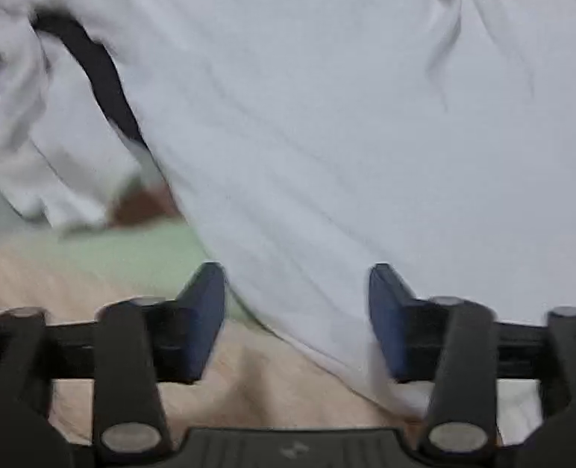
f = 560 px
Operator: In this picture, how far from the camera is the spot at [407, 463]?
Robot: approximately 6.0 centimetres
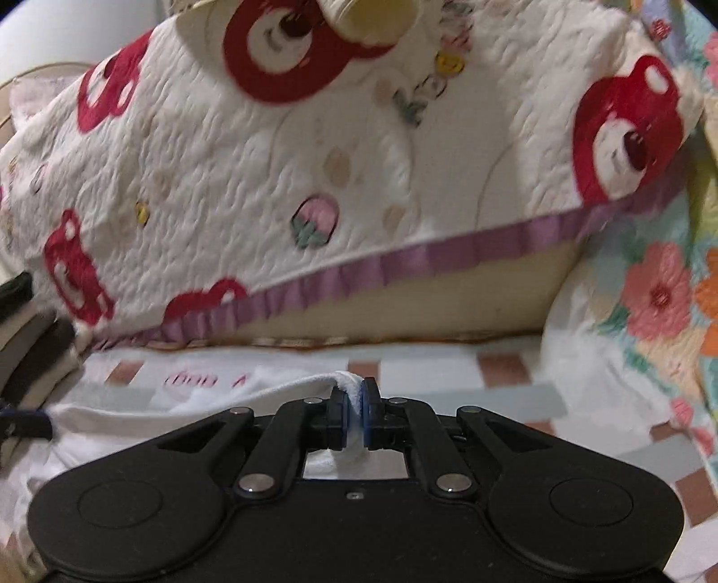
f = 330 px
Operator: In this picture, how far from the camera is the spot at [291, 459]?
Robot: approximately 6.5 centimetres
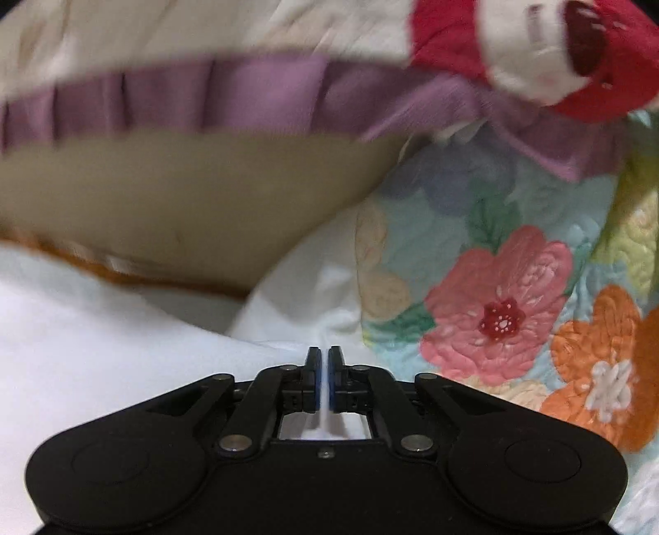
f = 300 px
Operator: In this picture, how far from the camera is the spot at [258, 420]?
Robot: approximately 6.6 centimetres
